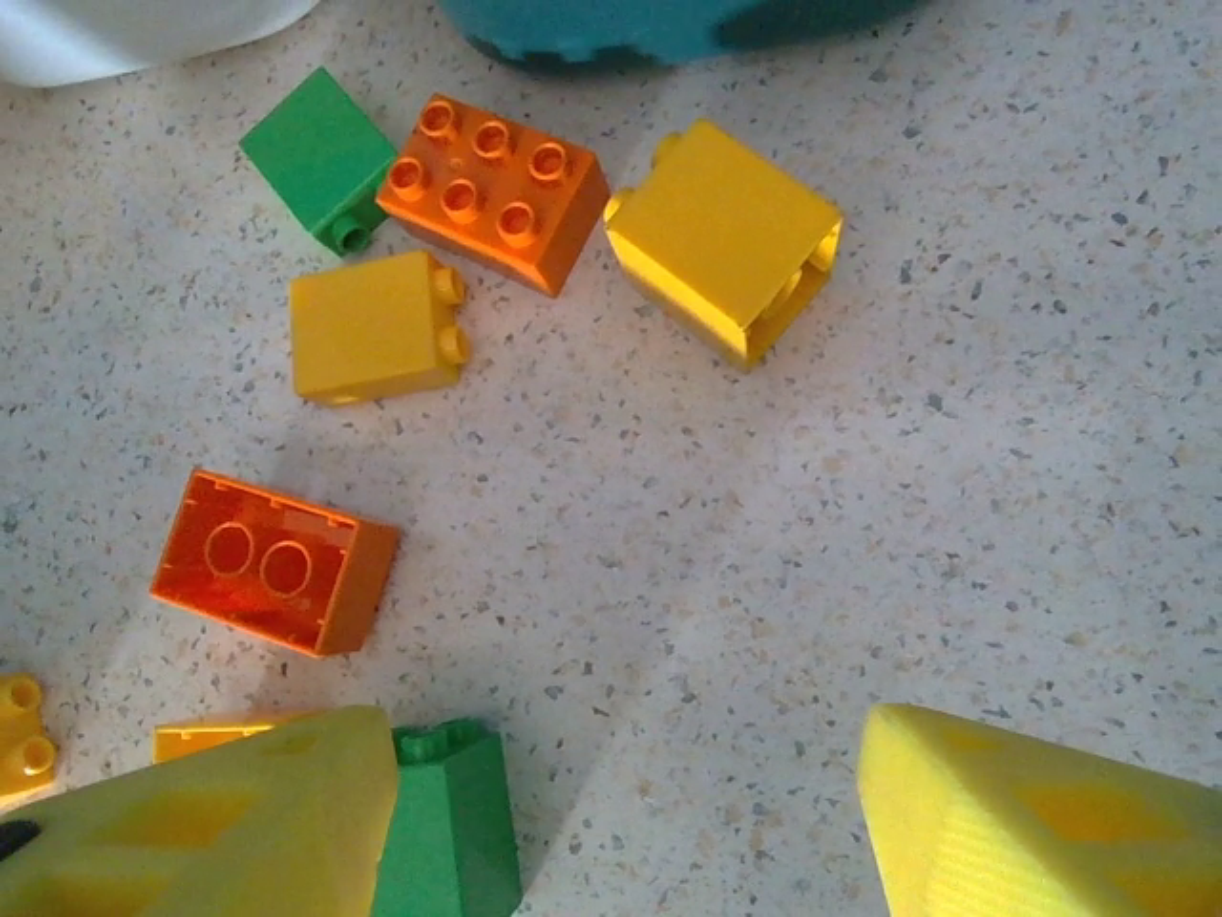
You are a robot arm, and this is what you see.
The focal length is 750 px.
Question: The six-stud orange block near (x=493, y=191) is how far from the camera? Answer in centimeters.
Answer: 17.8

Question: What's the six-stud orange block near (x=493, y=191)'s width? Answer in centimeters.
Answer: 3.4

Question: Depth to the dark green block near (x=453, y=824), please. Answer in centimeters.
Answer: 14.6

